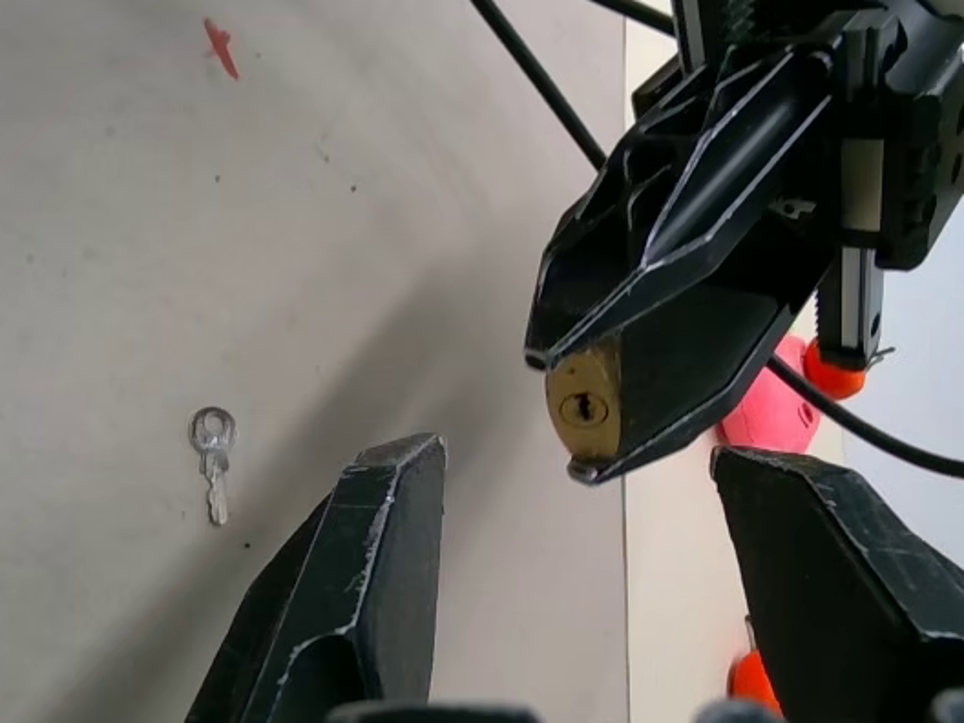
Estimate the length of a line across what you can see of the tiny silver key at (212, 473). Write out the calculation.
Physical span ≈ 2.4 cm
Edge pixels: (212, 408), (212, 524)
Apparent span = 524 - 408 = 116 px
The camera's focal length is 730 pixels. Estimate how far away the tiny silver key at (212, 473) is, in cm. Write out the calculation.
Depth = focal length · physical span / apparent span = 730 · 2.4 / 116 = 15.1 cm
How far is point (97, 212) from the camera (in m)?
0.14
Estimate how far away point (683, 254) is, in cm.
9.4
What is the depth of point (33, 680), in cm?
11.0
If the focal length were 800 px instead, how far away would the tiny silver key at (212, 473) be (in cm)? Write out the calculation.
Depth = focal length · physical span / apparent span = 800 · 2.4 / 116 = 16.6 cm
